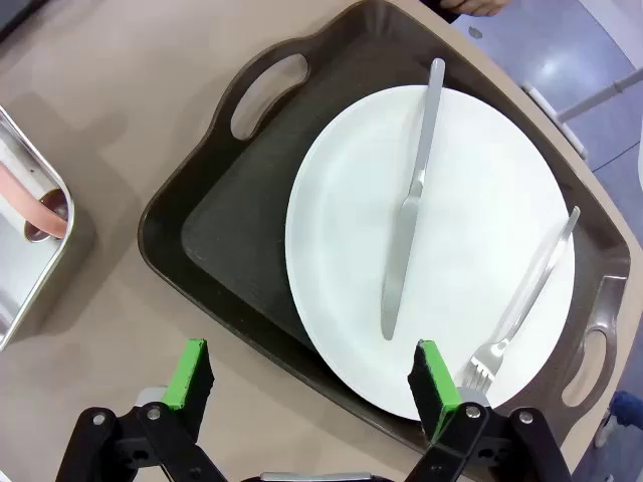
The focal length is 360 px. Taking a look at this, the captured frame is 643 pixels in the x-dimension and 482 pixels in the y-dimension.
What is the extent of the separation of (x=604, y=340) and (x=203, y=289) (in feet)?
1.323

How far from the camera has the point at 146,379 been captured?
21.7 centimetres

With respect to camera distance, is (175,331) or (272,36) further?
(272,36)

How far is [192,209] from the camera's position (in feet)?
0.759

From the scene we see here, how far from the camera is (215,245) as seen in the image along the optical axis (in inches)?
9.16

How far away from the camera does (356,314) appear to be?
23.2cm

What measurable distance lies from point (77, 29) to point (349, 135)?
26.6 centimetres

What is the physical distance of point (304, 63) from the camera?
26.8 centimetres

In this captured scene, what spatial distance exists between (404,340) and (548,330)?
0.442ft

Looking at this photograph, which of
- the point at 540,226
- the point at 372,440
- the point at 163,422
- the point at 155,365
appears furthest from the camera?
the point at 540,226

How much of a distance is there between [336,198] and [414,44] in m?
0.167

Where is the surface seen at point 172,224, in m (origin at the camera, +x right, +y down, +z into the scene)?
(-0.097, -0.016, 0.221)

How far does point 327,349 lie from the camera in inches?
8.60

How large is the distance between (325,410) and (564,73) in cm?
201.6

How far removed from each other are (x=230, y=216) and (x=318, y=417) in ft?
0.501

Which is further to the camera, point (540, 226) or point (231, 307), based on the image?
point (540, 226)

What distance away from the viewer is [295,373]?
215mm

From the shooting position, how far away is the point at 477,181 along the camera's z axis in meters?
0.267

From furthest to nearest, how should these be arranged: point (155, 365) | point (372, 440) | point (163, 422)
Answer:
point (372, 440) → point (155, 365) → point (163, 422)

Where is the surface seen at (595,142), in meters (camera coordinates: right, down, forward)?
(1.364, -0.534, 1.398)

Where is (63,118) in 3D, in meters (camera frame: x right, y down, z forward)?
(-0.203, -0.102, 0.221)

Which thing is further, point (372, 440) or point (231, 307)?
point (372, 440)

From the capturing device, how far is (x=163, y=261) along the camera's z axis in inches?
8.18
